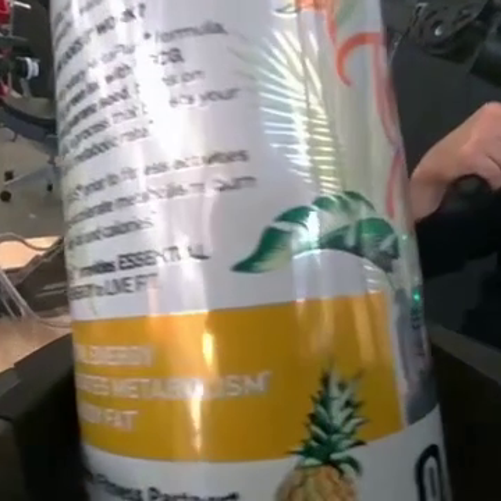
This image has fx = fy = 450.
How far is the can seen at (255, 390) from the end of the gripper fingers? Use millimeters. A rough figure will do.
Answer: 49 mm
